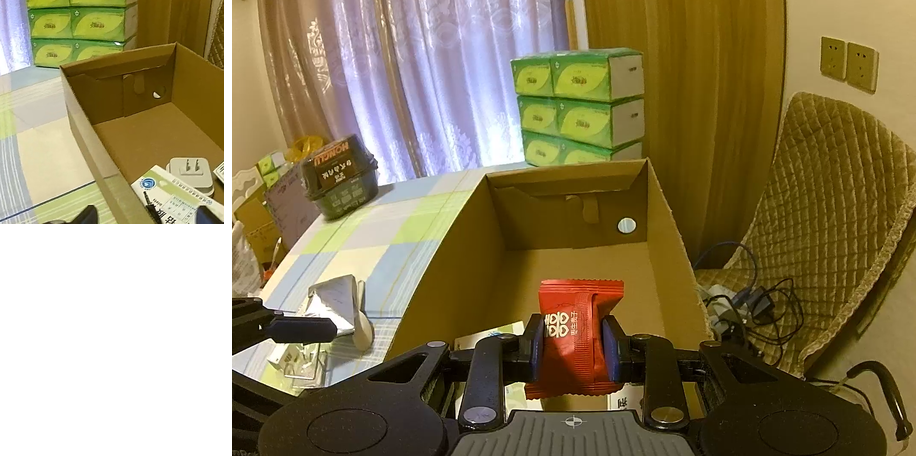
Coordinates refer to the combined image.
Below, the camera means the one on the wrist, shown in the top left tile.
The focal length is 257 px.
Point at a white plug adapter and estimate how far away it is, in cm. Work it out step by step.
Position in the image: (191, 169)
Opposite edges: (173, 157), (213, 181)
Apparent span = √((213 - 173)² + (181 - 157)²) = 47 px
True span ≈ 6.4 cm
Depth = focal length × true span / apparent span = 257 × 6.4 / 47 = 35.0 cm
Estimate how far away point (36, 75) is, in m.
0.588
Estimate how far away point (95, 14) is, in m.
0.502
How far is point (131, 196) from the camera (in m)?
0.194
